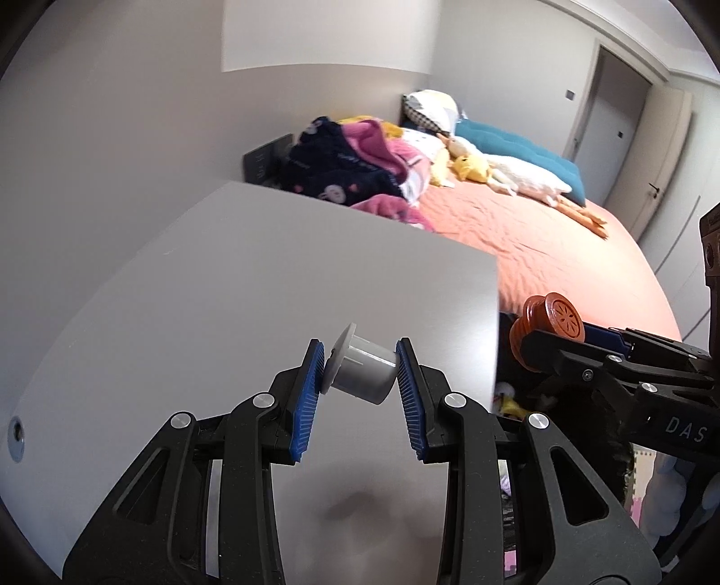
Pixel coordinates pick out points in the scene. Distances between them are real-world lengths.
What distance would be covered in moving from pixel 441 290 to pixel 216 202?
383 mm

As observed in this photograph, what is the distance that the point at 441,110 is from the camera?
4.810ft

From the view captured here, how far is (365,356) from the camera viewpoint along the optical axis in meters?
0.10

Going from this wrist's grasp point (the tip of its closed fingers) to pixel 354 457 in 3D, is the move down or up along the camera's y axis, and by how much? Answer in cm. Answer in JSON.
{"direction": "down", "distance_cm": 9.8}

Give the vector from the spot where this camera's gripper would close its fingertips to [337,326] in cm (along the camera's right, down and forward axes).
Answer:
(-2.3, 0.6, 14.1)

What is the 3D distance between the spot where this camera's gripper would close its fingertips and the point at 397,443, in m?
0.12

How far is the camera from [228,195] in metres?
0.43

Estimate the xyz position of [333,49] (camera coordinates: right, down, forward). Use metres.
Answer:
(-0.077, -0.657, 0.558)

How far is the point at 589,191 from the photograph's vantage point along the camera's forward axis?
286.1 centimetres

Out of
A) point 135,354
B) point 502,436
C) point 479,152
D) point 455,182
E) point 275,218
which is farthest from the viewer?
point 479,152

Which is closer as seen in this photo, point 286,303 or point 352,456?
point 352,456

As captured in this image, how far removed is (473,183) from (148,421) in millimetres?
1471

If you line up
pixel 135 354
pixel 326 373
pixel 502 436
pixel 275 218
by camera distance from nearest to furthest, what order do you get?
1. pixel 502 436
2. pixel 326 373
3. pixel 135 354
4. pixel 275 218

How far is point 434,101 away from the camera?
4.844ft

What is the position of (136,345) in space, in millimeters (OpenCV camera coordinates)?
(-238, 63, 216)

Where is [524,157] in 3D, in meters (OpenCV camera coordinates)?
(1.025, -0.809, 1.386)

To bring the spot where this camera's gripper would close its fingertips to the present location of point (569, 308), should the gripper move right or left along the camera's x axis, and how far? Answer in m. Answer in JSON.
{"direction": "right", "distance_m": 0.115}

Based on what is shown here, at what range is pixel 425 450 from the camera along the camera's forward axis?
64mm

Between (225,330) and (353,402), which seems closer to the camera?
(353,402)

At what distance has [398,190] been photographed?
1.760 ft

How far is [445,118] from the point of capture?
1.47 m

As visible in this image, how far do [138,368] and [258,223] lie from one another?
0.844ft

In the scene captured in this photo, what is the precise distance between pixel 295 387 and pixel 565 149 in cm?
319.6

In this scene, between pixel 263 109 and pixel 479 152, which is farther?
pixel 479 152

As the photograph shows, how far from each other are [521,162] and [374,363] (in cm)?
167.2

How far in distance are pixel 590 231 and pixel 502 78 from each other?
1802mm

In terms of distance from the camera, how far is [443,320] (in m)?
0.29
